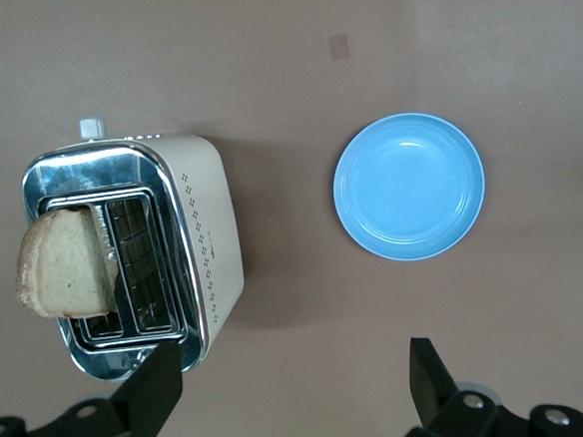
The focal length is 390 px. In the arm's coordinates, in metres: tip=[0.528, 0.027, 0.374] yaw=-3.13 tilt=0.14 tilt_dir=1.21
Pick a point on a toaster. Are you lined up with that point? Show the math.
Toaster: pixel (154, 190)
Going straight down, the gripper lands at: (328, 187)
Error right in the picture ≈ -0.156 m
Error up in the picture ≈ 0.033 m
Picture right, in the arm's axes = (cos(yaw), sin(yaw)) = (cos(-3.13), sin(-3.13)) = (-1.000, -0.012)
Picture up, in the arm's axes = (-sin(yaw), cos(yaw)) = (0.012, -1.000)
Move = error right · picture right + error up · picture up = -0.156 · (-1.000, -0.012) + 0.033 · (0.012, -1.000) = (0.156, -0.031) m
Target = tip + move = (0.528, 0.027) + (0.156, -0.031) = (0.684, -0.004) m
Distance to move = √(0.156² + (-0.031)²) = 0.159 m
Lined up (within 0.02 m)? 0.159 ≥ 0.02, so no
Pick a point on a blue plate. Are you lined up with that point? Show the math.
Blue plate: pixel (409, 187)
Going straight down, the gripper lands at: (328, 187)
Error right in the picture ≈ 0.110 m
Error up in the picture ≈ 0.000 m
Picture right, in the arm's axes = (cos(yaw), sin(yaw)) = (cos(-3.13), sin(-3.13)) = (-1.000, -0.012)
Picture up, in the arm's axes = (-sin(yaw), cos(yaw)) = (0.012, -1.000)
Move = error right · picture right + error up · picture up = 0.110 · (-1.000, -0.012) + 0.000 · (0.012, -1.000) = (-0.110, -0.001) m
Target = tip + move = (0.528, 0.027) + (-0.110, -0.001) = (0.418, 0.026) m
Distance to move = √((-0.110)² + (-0.001)²) = 0.110 m
Lined up (within 0.02 m)? 0.110 ≥ 0.02, so no
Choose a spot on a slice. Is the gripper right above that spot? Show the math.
Slice: pixel (65, 281)
Going straight down, the gripper lands at: (328, 187)
Error right in the picture ≈ -0.233 m
Error up in the picture ≈ -0.044 m
Picture right, in the arm's axes = (cos(yaw), sin(yaw)) = (cos(-3.13), sin(-3.13)) = (-1.000, -0.012)
Picture up, in the arm's axes = (-sin(yaw), cos(yaw)) = (0.012, -1.000)
Move = error right · picture right + error up · picture up = -0.233 · (-1.000, -0.012) + (-0.044) · (0.012, -1.000) = (0.232, 0.047) m
Target = tip + move = (0.528, 0.027) + (0.232, 0.047) = (0.760, 0.074) m
Distance to move = √(0.232² + 0.047²) = 0.237 m
Lined up (within 0.02 m)? 0.237 ≥ 0.02, so no
